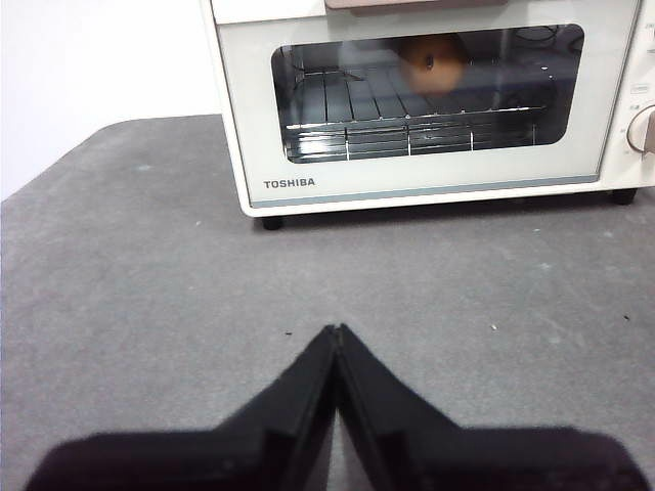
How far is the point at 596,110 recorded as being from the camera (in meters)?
0.359

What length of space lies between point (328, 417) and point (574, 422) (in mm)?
189

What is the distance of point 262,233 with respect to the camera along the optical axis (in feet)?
1.406

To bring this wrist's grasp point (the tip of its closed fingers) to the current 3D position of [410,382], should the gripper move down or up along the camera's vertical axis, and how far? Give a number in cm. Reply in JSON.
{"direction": "down", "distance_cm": 4.9}

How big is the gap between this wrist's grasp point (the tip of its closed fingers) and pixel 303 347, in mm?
182

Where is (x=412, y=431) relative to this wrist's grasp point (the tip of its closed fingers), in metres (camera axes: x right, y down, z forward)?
(0.009, -0.007, -0.066)

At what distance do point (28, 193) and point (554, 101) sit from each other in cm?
56.6

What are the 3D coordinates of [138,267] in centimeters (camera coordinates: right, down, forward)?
(-16.8, 1.8, 39.8)

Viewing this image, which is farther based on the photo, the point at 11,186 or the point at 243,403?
the point at 11,186

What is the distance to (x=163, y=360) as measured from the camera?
0.302 m

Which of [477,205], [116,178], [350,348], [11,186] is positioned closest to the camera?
[350,348]

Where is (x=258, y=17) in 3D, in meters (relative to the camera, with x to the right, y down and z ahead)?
(-0.052, -0.154, 0.315)

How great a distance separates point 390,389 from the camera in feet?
0.301

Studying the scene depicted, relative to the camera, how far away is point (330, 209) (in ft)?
1.289

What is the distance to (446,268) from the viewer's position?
1.179ft

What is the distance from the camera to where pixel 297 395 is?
9.0cm

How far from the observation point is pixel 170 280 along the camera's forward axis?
0.376 meters

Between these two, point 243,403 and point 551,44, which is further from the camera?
point 551,44

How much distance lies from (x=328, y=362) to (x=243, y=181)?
0.294m

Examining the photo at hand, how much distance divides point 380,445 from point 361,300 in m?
0.267

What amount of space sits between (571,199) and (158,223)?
0.395 m

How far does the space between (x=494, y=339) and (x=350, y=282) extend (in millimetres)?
112

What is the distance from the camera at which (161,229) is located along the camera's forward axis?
0.451m

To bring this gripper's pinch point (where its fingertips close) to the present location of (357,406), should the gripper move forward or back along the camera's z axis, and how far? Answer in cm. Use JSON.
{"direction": "back", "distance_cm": 3.6}

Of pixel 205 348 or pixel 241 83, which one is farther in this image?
pixel 241 83

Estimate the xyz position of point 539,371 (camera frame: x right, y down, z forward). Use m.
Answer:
(0.117, 0.072, 0.267)

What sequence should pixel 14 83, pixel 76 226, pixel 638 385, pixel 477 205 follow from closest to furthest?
1. pixel 638 385
2. pixel 477 205
3. pixel 76 226
4. pixel 14 83
